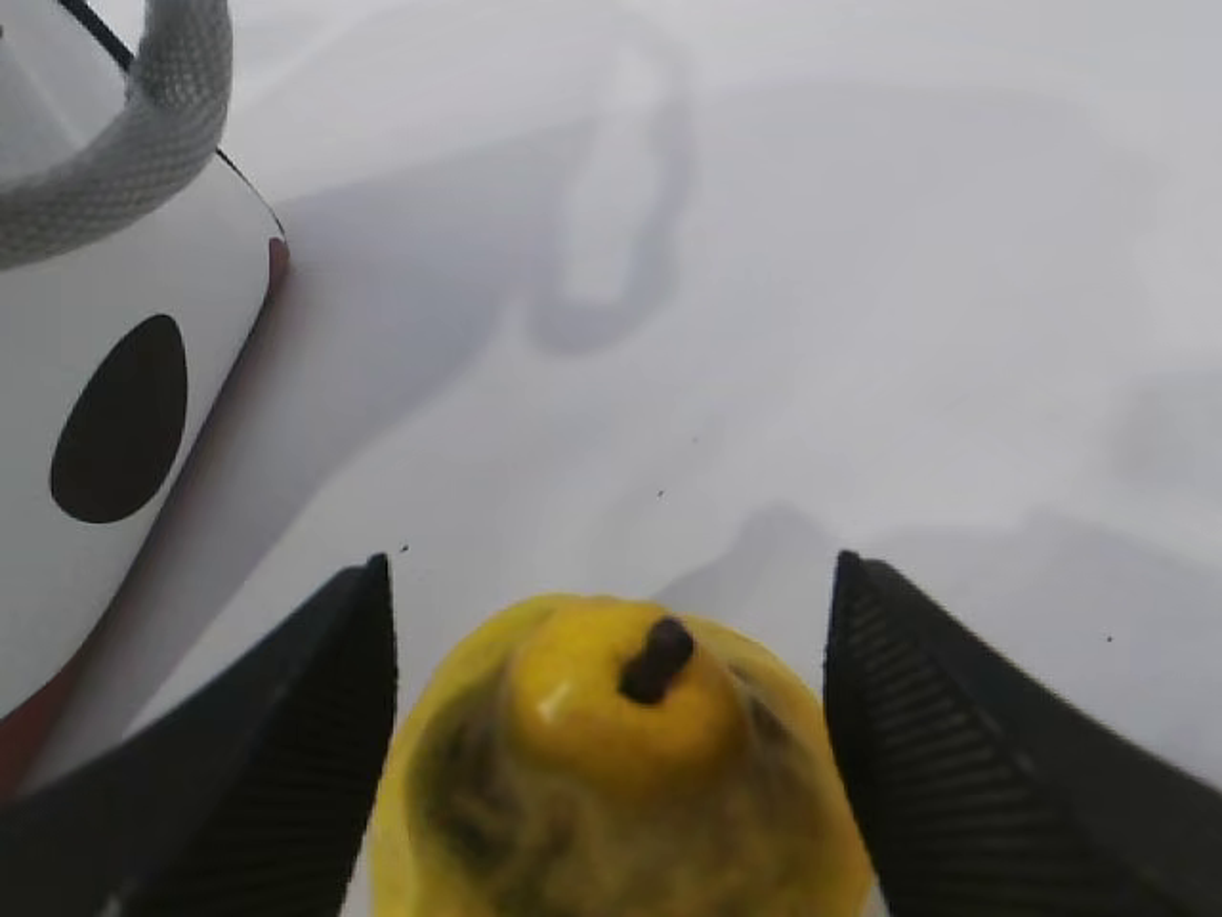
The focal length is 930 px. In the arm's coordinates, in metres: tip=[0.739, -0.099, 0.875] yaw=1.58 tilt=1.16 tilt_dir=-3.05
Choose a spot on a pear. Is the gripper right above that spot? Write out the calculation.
Pear: pixel (621, 772)
Spot straight below the gripper: (675, 805)
Gap right in the image ~ 0.004 m
Gap up in the image ~ -0.026 m, after correcting for the viewing angle (in raw pixels, the point is above the landing spot)
Image right, in the arm's axes = (cos(yaw), sin(yaw)) = (cos(1.58), sin(1.58)) = (-0.009, 1.000)
Image up, in the arm's axes = (-sin(yaw), cos(yaw)) = (-1.000, -0.009)
Move = gap right * image right + gap up * image up = 0.004 * (-0.009, 1.000) + (-0.026) * (-1.000, -0.009) = (0.026, 0.004) m
Target = tip + move = (0.739, -0.099) + (0.026, 0.004) = (0.765, -0.095) m
Distance to move = sqrt(0.026**2 + 0.004**2) = 0.026 m
Lined up (within 0.02 m)? 0.026 >= 0.02, so no
